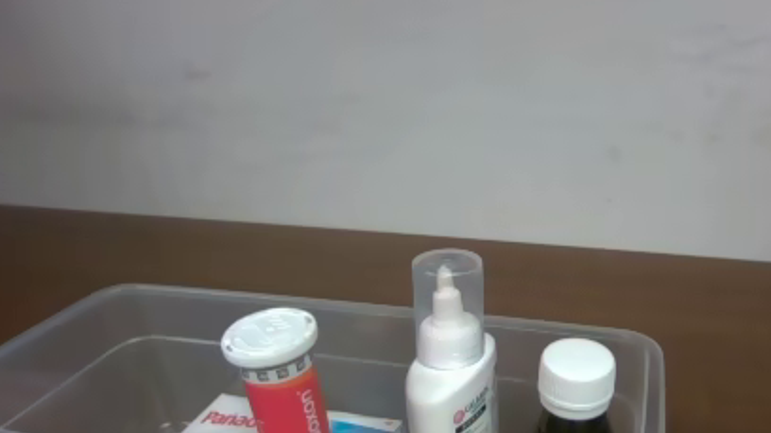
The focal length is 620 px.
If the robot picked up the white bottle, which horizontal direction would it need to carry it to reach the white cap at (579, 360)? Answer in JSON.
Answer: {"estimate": "right"}
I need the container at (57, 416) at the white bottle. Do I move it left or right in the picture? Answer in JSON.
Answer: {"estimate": "right"}
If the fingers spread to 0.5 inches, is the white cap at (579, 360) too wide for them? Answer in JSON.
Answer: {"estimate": true}
